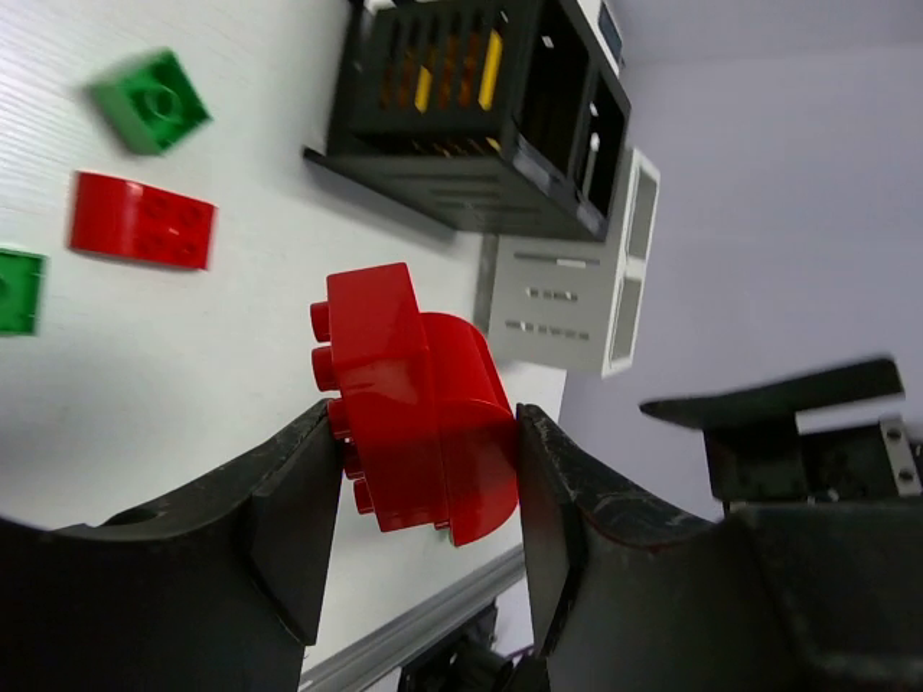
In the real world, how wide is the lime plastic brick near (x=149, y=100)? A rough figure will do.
My estimate is 0.04 metres.

